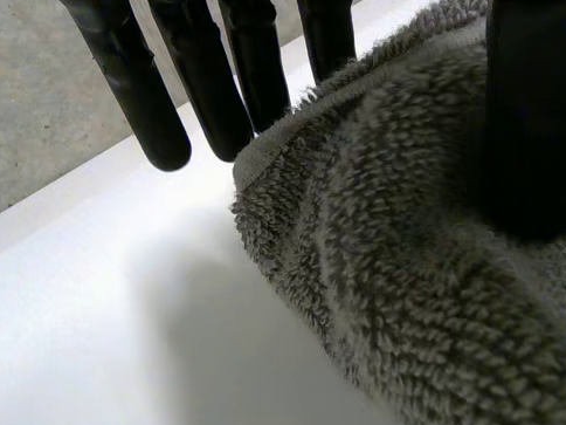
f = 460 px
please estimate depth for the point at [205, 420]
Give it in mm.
Depth: 189 mm.

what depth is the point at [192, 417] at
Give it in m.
Approximately 0.192 m.

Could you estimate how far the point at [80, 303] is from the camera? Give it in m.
I'd estimate 0.276 m.

